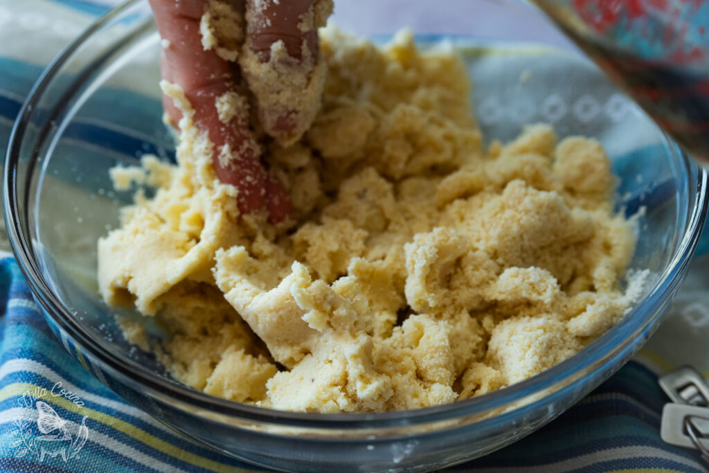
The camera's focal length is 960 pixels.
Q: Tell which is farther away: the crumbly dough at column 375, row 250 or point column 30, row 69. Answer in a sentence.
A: Comparing point column 30, row 69 and the crumbly dough at column 375, row 250, the more distant object is point column 30, row 69.
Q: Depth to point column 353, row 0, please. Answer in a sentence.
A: The z-distance from the camera to point column 353, row 0 is 0.423 m.
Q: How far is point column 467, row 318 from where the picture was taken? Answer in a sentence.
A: Point column 467, row 318 appears at a camera distance of 0.293 m.
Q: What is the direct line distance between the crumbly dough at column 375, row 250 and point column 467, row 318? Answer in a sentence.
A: The crumbly dough at column 375, row 250 and point column 467, row 318 sit about 0.038 m from each other.
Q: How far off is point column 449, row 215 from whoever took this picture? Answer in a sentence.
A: Measured from the camera, point column 449, row 215 is 0.318 m away.
